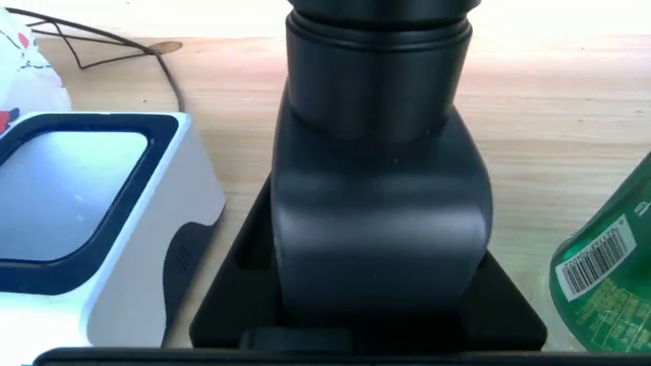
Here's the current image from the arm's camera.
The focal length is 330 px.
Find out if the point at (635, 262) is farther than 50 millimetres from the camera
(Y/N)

Y.

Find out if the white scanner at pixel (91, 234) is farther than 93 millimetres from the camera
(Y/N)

Y.

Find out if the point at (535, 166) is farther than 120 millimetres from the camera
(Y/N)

Y.

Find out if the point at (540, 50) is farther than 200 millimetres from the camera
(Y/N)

Y.

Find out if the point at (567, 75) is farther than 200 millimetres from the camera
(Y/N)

Y.

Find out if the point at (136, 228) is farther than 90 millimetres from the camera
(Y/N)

Y.

